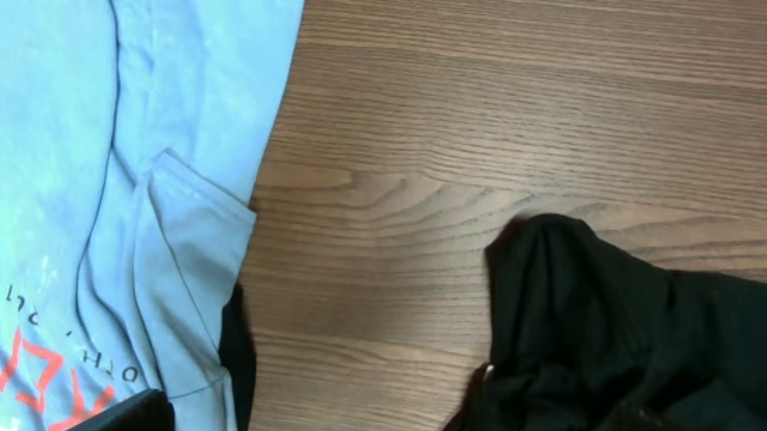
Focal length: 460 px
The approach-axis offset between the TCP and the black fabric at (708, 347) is twenty centimetres.
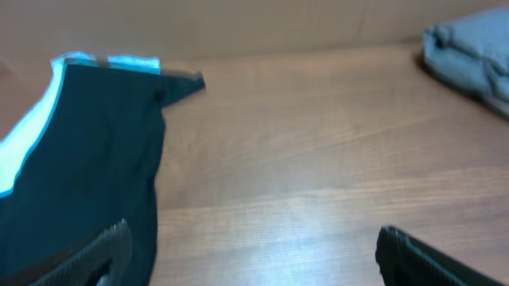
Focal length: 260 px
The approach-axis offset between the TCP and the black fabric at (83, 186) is twenty-five centimetres.
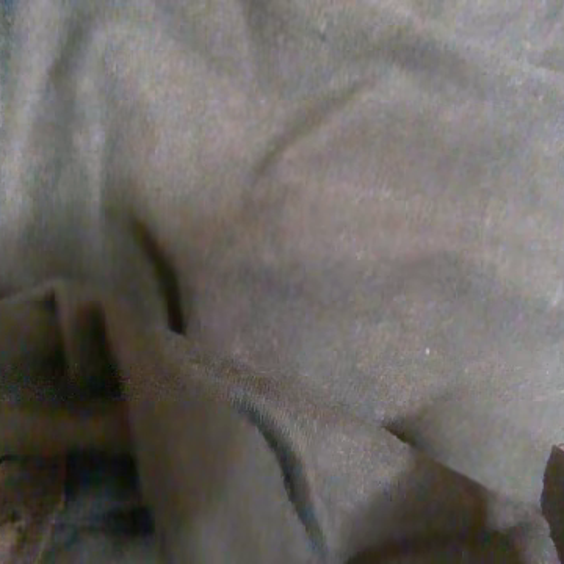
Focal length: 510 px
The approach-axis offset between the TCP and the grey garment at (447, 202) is eight centimetres.
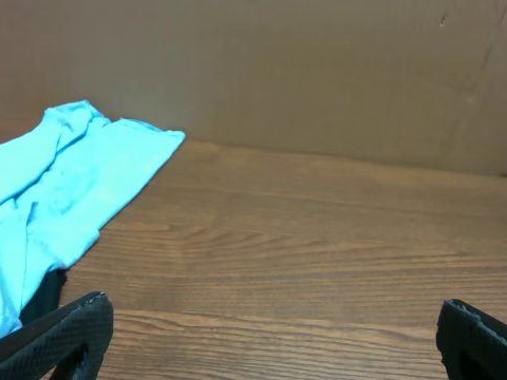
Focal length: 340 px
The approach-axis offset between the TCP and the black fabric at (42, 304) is thirteen centimetres.
